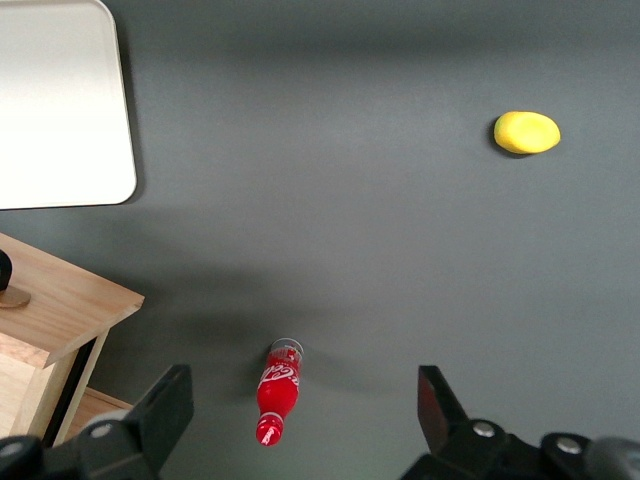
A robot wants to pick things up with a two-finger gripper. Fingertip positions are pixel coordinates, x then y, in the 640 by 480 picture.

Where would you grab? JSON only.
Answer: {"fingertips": [[517, 160], [527, 107]]}

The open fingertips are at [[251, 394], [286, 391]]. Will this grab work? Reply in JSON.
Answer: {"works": false, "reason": "misses"}

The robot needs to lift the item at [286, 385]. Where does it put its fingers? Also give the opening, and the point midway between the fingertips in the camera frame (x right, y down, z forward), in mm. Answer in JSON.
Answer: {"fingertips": [[246, 417], [297, 414]], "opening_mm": 58, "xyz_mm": [-61, 202, 443]}

